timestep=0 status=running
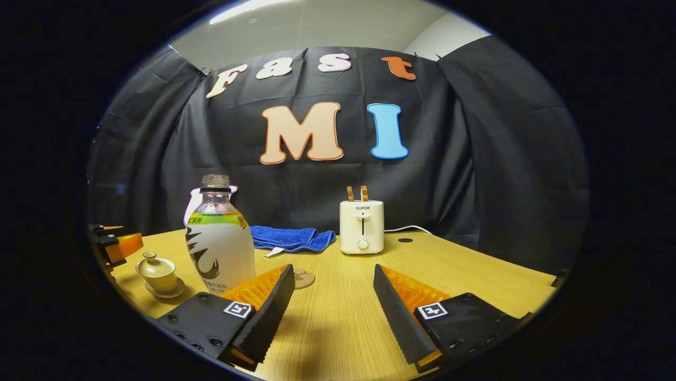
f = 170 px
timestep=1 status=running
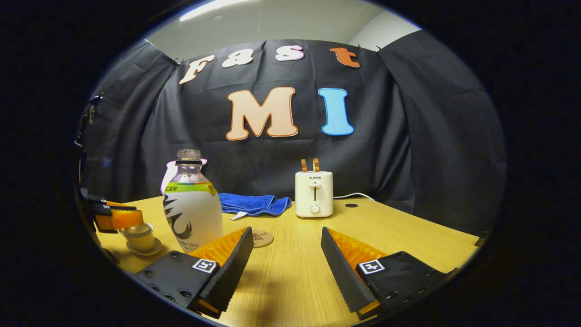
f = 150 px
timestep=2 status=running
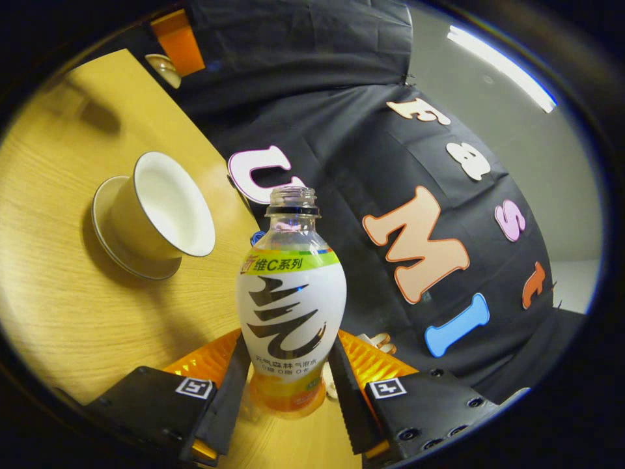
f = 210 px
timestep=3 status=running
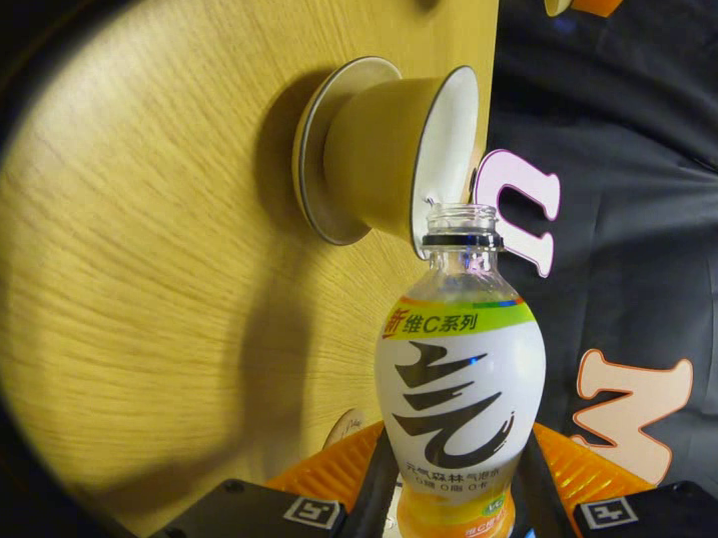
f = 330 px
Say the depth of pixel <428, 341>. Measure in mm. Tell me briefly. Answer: Roughly 95 mm.
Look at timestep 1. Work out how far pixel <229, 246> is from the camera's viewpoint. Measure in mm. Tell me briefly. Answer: Depth: 101 mm.
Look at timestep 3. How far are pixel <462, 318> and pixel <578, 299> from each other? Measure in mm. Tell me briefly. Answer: Just about 750 mm.
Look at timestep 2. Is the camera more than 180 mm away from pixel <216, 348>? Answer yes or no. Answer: no
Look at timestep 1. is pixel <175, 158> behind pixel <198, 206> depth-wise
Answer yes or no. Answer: yes
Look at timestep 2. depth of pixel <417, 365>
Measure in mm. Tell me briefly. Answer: The depth is 551 mm.
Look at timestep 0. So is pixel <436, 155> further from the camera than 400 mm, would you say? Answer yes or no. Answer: yes
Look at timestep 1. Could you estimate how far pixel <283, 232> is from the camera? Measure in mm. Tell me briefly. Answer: About 369 mm from the camera.
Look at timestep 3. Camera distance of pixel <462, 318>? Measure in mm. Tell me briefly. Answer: 95 mm or so.
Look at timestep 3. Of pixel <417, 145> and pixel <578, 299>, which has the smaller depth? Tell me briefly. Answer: Going with pixel <417, 145>.
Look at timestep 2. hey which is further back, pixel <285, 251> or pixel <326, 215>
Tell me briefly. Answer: It would be pixel <326, 215>.
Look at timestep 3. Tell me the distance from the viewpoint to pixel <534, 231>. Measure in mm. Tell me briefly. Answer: Looks like 770 mm.
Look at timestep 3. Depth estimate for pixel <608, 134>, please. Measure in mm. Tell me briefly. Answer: I'd say 648 mm.
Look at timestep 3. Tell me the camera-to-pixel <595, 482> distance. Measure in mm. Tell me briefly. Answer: Close to 64 mm.
